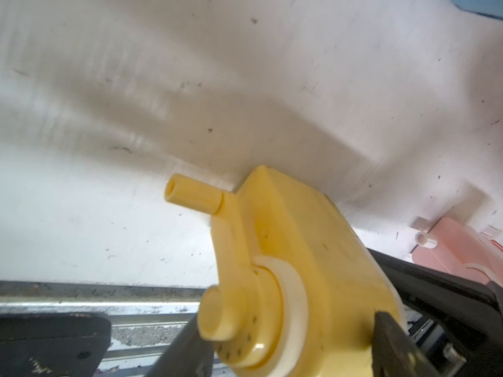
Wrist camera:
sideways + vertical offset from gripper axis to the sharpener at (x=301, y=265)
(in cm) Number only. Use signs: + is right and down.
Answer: (0.3, -2.1)
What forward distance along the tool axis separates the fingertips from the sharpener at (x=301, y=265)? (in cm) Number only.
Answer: 0.5
